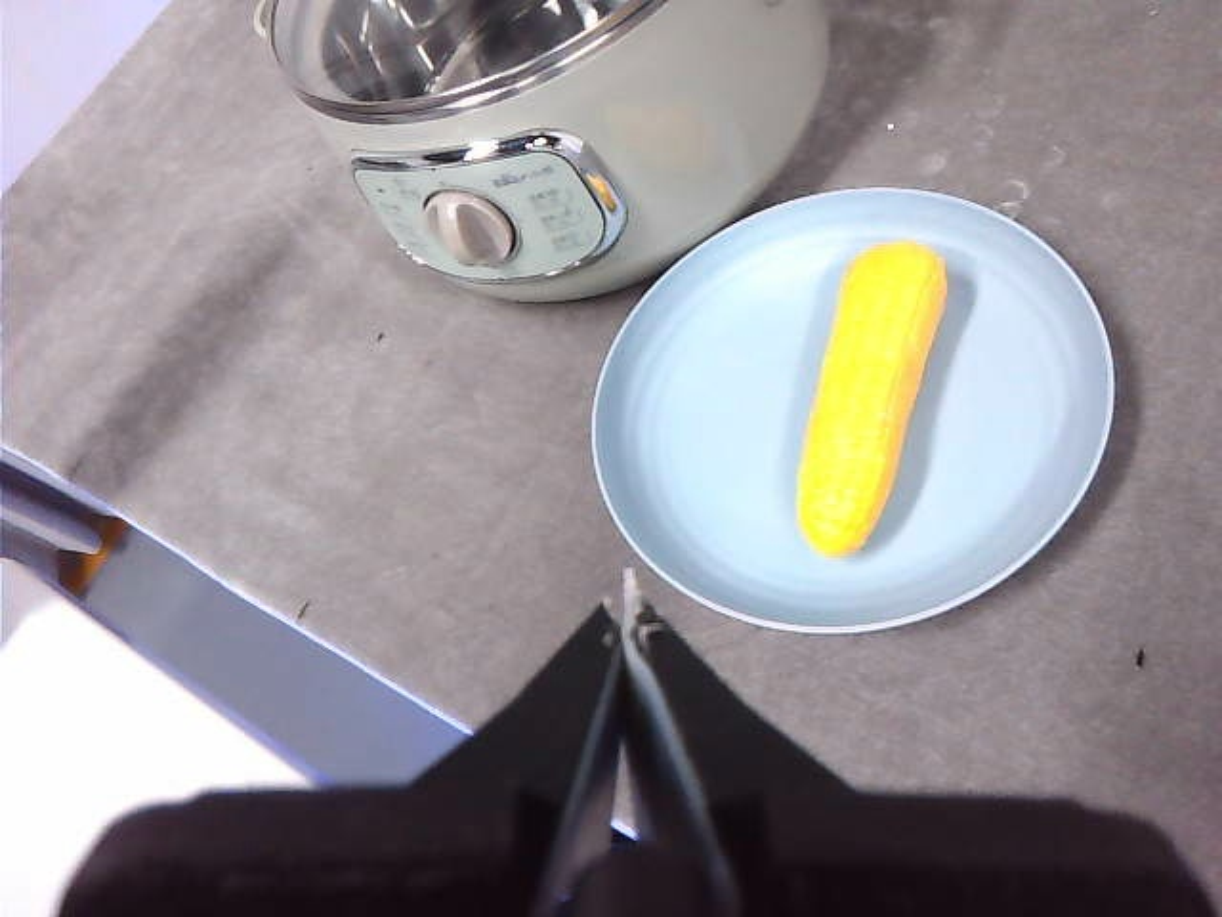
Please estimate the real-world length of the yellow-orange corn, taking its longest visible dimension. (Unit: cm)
Best guess, 12.8 cm.
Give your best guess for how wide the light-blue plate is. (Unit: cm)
That'd be about 20.1 cm.
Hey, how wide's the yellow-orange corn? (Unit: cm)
3.6 cm or so.
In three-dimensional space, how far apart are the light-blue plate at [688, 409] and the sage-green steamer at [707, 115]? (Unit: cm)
About 12.2 cm.
